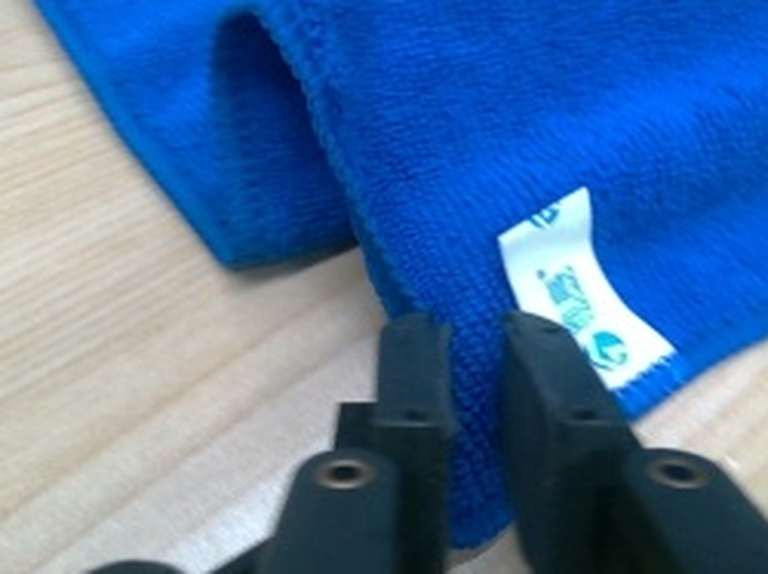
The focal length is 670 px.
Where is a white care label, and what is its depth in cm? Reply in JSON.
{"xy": [563, 293], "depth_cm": 10.5}
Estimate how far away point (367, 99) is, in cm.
11.3
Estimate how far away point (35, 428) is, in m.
0.112
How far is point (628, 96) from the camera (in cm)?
13.5
